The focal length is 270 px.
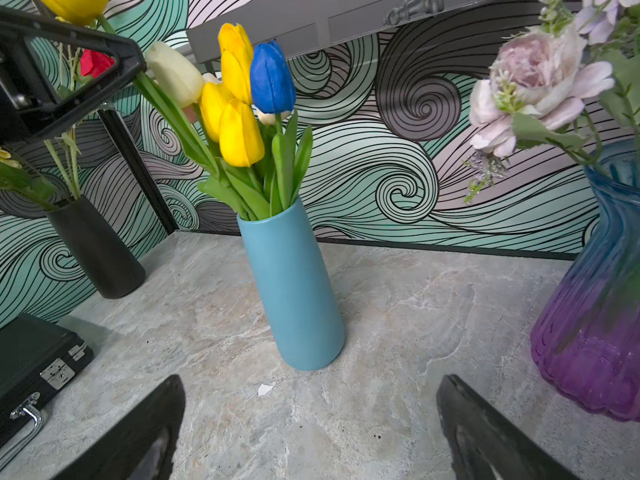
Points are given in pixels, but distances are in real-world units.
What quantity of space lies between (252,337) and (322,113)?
39.2cm

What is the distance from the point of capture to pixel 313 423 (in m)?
0.322

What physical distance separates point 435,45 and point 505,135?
0.949 feet

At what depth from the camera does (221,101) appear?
8.33 inches

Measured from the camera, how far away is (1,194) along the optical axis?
51.8cm

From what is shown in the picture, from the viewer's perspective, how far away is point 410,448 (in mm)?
288

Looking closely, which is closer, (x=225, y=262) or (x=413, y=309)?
(x=413, y=309)

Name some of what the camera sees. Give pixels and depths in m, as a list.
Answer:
- blue vase (291, 291): 0.290 m

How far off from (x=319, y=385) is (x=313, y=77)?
0.461 m

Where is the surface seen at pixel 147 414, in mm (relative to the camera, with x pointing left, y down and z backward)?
(49, 46, -73)

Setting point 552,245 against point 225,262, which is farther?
point 225,262

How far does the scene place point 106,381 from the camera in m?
0.422

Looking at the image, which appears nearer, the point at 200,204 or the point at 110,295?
the point at 110,295

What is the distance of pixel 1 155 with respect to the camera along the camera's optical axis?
1.378 feet

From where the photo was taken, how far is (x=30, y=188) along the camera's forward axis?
43.6 centimetres

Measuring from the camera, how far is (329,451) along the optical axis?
29.7cm

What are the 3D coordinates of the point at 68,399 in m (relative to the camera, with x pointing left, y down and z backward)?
(0.402, 0.236, -0.409)

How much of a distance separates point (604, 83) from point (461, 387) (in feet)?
0.608
